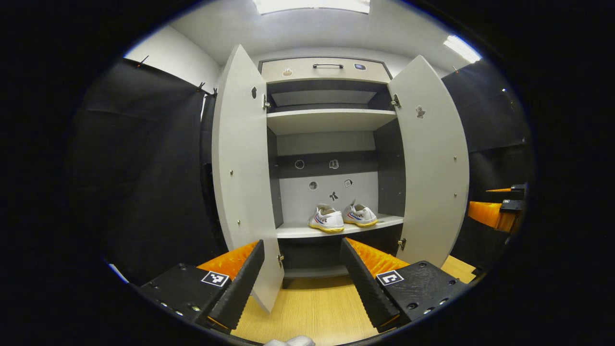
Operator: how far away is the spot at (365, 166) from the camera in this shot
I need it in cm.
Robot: 73.9 cm
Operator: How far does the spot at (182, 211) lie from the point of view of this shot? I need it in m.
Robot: 0.682 m
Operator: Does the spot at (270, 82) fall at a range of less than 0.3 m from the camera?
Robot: no
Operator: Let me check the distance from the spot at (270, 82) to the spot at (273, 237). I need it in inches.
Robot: 24.1 in
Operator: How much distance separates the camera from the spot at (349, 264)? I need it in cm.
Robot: 11.1 cm
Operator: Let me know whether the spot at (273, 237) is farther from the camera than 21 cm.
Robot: yes
